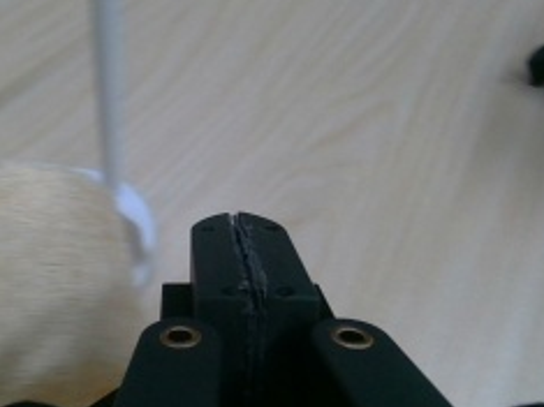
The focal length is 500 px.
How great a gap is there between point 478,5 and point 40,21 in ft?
1.013

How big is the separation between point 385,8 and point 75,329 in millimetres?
325

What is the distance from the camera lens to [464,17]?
0.386 metres

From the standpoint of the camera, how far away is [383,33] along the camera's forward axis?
35.3 centimetres

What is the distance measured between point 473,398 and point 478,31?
10.52 inches

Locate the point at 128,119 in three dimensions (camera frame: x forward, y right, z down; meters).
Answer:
(0.252, -0.074, -0.044)

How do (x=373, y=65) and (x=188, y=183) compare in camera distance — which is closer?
(x=188, y=183)

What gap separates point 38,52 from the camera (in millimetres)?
268

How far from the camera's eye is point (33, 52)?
0.267 metres

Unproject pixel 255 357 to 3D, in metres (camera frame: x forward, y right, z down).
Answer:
(0.079, -0.003, 0.024)

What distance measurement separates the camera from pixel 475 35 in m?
0.374

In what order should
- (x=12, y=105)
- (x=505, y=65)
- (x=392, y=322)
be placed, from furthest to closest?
(x=505, y=65)
(x=12, y=105)
(x=392, y=322)

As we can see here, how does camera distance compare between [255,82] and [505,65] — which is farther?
[505,65]

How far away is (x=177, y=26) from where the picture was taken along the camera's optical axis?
30.8 cm

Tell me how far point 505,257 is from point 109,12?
0.684 ft

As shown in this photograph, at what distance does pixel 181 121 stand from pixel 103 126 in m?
0.091

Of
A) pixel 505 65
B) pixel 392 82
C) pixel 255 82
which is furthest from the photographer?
pixel 505 65

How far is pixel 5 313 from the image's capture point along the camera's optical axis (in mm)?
125

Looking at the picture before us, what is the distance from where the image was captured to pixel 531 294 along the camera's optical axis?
0.244 metres

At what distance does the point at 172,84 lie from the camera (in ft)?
0.902

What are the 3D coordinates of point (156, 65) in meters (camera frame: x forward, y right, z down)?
(0.282, -0.066, -0.078)

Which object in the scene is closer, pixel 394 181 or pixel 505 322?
pixel 505 322

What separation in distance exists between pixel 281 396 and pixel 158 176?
0.170 m
